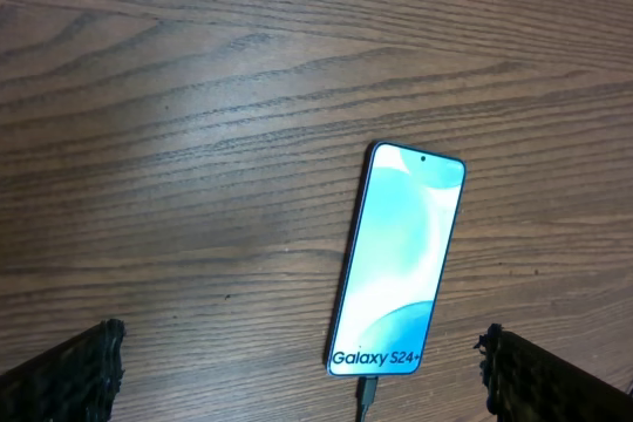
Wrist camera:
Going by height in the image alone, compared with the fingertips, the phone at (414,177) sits higher.
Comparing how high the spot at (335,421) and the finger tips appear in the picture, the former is lower.
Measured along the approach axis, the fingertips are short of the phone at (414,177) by 16.0 cm.
